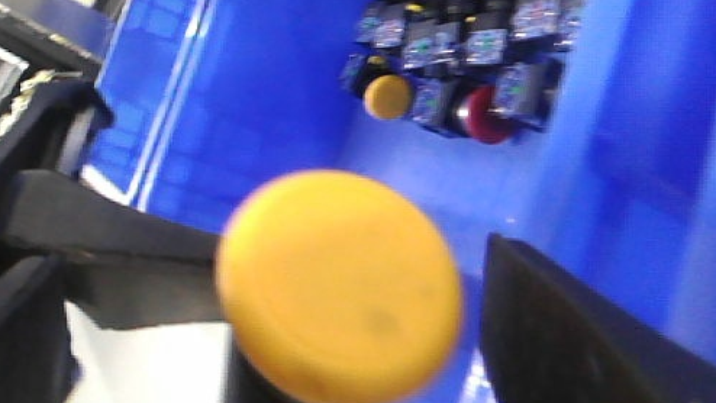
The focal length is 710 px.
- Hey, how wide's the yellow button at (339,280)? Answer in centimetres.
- About 3.8 centimetres across.
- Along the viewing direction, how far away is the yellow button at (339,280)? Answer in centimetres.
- It's roughly 11.5 centimetres from the lens.
